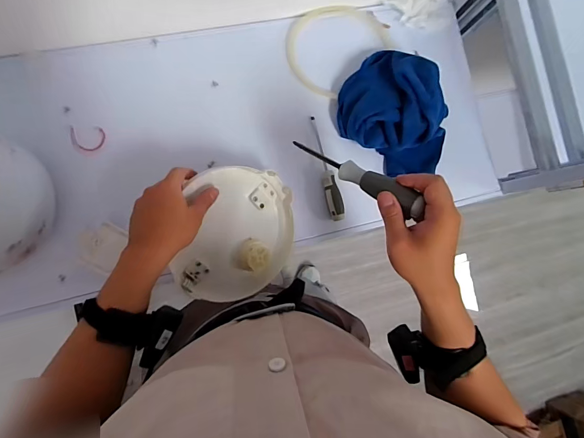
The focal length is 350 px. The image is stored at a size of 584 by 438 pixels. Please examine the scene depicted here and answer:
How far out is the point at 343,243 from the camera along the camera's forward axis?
154.6 cm

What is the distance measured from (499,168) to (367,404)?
2.984 feet

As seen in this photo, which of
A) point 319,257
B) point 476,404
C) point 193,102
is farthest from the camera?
point 319,257

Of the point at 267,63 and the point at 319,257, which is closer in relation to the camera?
the point at 267,63

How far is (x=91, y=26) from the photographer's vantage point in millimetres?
579

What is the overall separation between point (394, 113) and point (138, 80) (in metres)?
0.437

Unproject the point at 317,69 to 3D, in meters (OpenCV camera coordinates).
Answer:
(0.046, -0.273, 0.645)

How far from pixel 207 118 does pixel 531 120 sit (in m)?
0.569

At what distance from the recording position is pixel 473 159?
2.416 ft

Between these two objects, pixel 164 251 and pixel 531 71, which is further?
pixel 531 71

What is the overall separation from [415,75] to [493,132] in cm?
56.0

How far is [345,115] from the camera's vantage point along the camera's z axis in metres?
0.622

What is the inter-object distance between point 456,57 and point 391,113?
9.64 inches

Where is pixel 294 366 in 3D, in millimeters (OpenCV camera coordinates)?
(2, 135, 323)

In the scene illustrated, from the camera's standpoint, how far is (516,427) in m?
0.406

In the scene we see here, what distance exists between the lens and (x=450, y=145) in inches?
30.49

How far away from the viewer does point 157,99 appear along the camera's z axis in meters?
0.606

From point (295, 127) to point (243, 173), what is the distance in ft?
0.476

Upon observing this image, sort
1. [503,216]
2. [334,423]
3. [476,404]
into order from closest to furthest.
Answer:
1. [334,423]
2. [476,404]
3. [503,216]

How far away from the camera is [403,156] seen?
66.1 centimetres

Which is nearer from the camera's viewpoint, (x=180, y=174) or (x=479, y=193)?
(x=180, y=174)

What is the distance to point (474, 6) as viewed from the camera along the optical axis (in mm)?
713

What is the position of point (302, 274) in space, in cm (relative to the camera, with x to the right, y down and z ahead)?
(4.8, 24.5, 156.4)
